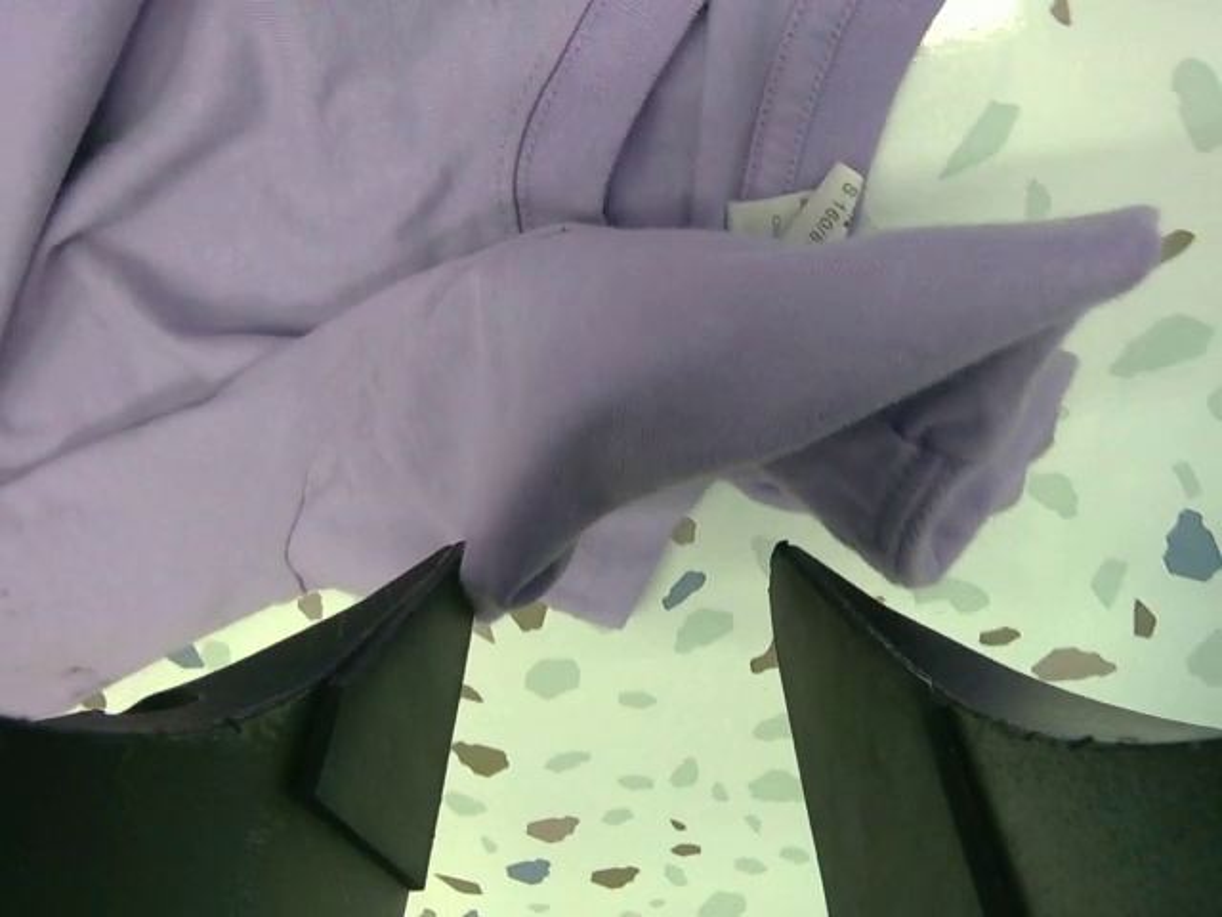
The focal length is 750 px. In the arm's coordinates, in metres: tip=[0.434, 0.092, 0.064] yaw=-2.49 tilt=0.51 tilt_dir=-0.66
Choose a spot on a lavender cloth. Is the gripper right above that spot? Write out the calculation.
Lavender cloth: pixel (333, 323)
Going straight down, the gripper lands at: (650, 463)
Gap right in the image ≈ -0.081 m
Gap up in the image ≈ 0.035 m
Image right, in the arm's axes = (cos(yaw), sin(yaw)) = (cos(-2.49), sin(-2.49)) = (-0.795, -0.606)
Image up, in the arm's axes = (-sin(yaw), cos(yaw)) = (0.606, -0.795)
Move = gap right × image right + gap up × image up = -0.081 × (-0.795, -0.606) + 0.035 × (0.606, -0.795) = (0.086, 0.021) m
Goal = tip + move = (0.434, 0.092) + (0.086, 0.021) = (0.520, 0.113) m
Length of the move = √(0.086² + 0.021²) = 0.089 m
Lined up (within 0.02 m)? 0.089 ≥ 0.02, so no
